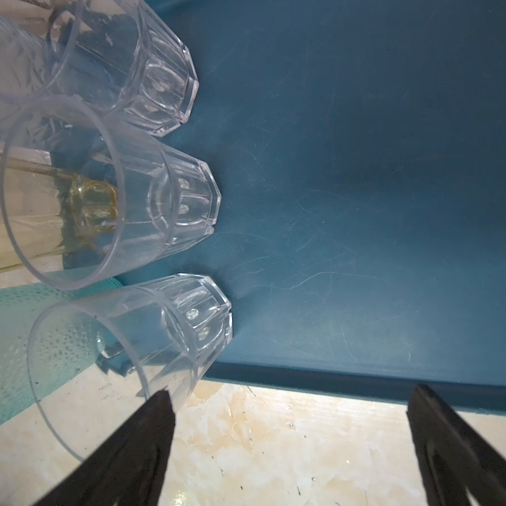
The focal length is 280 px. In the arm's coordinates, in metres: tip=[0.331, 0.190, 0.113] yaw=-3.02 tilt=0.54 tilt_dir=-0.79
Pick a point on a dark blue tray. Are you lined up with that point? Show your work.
Dark blue tray: at (407, 135)
Spot straight below the gripper: (345, 320)
Gap right in the picture ≈ 0.036 m
Gap up in the picture ≈ 0.107 m
Picture right, in the arm's axes = (cos(yaw), sin(yaw)) = (cos(-3.02), sin(-3.02)) = (-0.993, -0.121)
Picture up, in the arm's axes = (-sin(yaw), cos(yaw)) = (0.121, -0.993)
Move = gap right × picture right + gap up × picture up = 0.036 × (-0.993, -0.121) + 0.107 × (0.121, -0.993) = (-0.023, -0.111) m
Target = tip + move = (0.331, 0.190) + (-0.023, -0.111) = (0.308, 0.079) m
Distance to move = √((-0.023)² + (-0.111)²) = 0.113 m
Lined up (within 0.02 m)? 0.113 ≥ 0.02, so no
